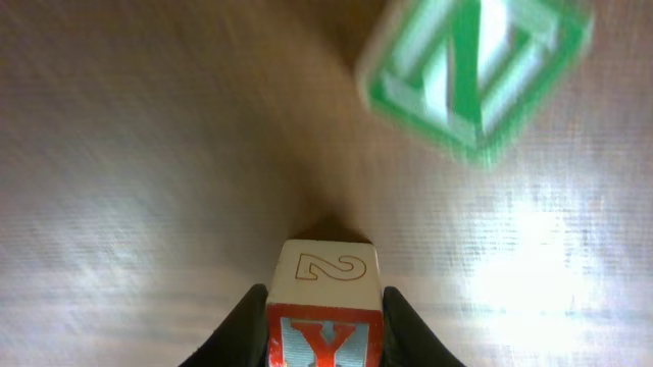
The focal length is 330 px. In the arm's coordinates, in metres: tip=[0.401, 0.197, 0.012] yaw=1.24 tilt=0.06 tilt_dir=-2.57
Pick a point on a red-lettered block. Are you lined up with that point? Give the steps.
Red-lettered block: pixel (324, 310)
Where the gripper would land: (322, 304)
Offset right in the picture ≈ 0.001 m
Offset up in the picture ≈ 0.011 m
Picture right, in the arm's axes = (cos(yaw), sin(yaw)) = (cos(1.24), sin(1.24)) = (0.325, 0.946)
Picture up, in the arm's axes = (-sin(yaw), cos(yaw)) = (-0.946, 0.325)
Move = offset right * picture right + offset up * picture up = 0.001 * (0.325, 0.946) + 0.011 * (-0.946, 0.325) = (-0.010, 0.005) m
Goal = tip + move = (0.401, 0.197) + (-0.010, 0.005) = (0.391, 0.202) m
Distance to move = sqrt((-0.010)^2 + 0.005^2) = 0.011 m
Lined up (within 0.02 m)? 0.011 < 0.02, so yes
